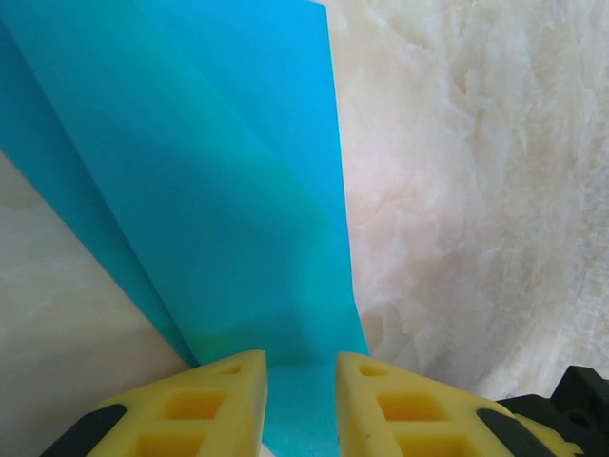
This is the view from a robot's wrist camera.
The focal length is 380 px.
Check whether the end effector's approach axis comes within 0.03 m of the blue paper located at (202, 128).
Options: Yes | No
No

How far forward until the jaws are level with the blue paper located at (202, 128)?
0.9 cm

